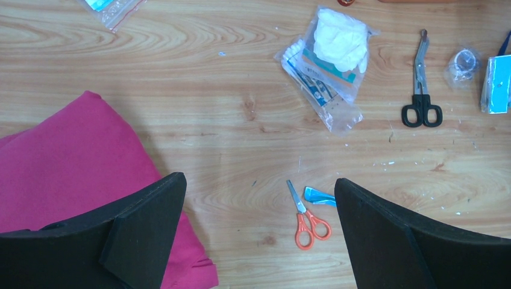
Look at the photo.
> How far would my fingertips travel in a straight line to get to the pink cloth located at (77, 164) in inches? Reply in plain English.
The pink cloth is located 8.1in from the end effector's fingertips.
